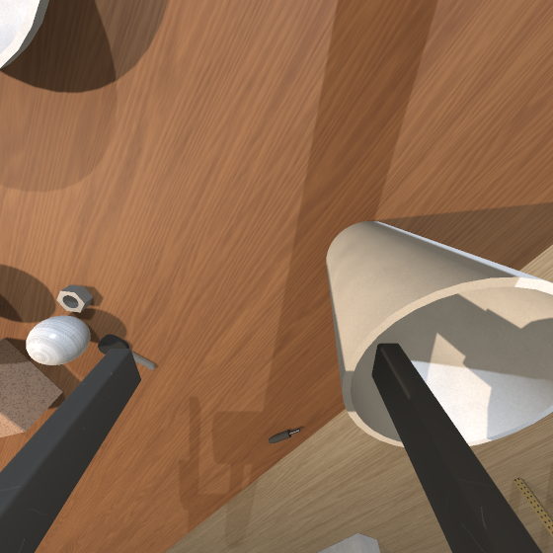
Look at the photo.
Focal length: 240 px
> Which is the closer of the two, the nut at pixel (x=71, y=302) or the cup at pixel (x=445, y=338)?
the cup
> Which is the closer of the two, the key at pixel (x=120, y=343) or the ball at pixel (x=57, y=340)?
the ball
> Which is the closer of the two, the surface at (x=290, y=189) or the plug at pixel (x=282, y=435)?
the surface at (x=290, y=189)
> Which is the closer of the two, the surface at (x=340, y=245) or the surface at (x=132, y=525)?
the surface at (x=340, y=245)
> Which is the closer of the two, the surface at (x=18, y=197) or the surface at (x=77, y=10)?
the surface at (x=77, y=10)
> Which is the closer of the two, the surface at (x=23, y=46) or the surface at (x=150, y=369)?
the surface at (x=23, y=46)
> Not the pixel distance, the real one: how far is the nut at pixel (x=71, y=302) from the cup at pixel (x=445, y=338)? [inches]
10.7 in
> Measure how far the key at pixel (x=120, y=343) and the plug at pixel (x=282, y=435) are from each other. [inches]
7.9 in
